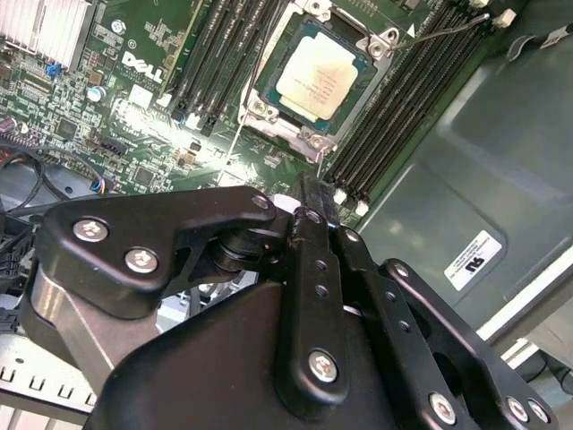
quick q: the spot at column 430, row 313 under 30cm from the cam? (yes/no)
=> yes
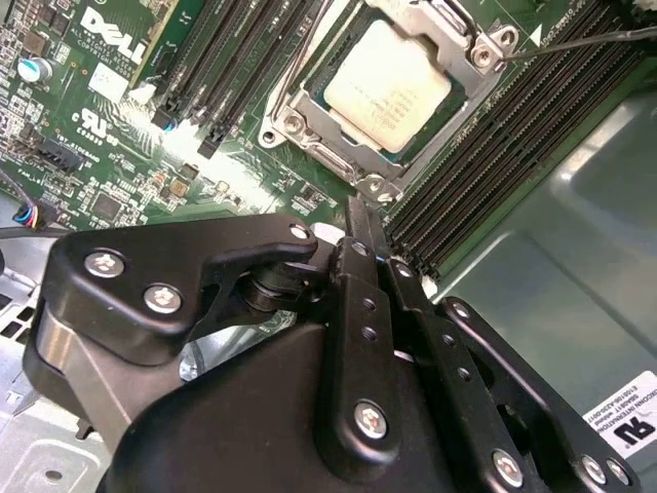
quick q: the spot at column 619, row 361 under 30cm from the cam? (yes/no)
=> yes
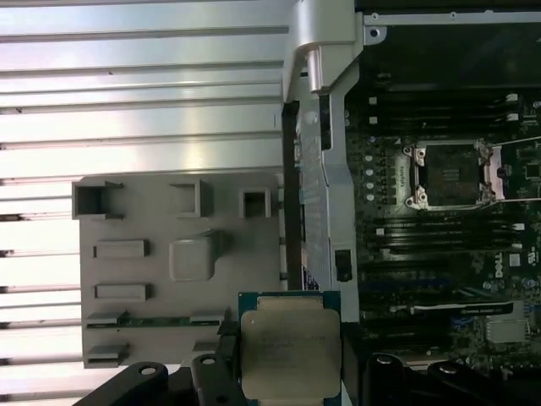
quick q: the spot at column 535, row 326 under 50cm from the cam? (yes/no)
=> yes
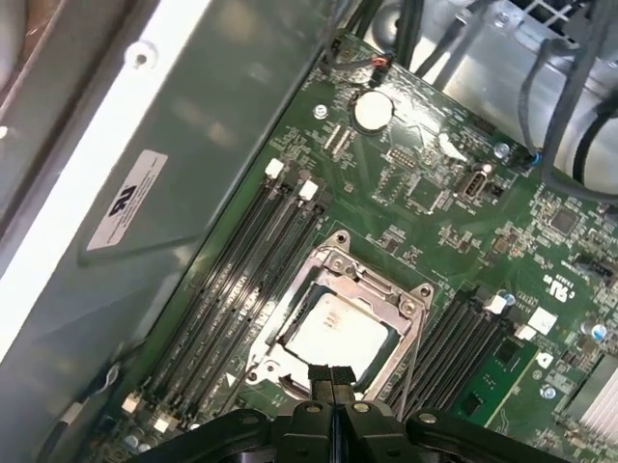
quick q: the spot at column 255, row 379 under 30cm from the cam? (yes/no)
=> yes
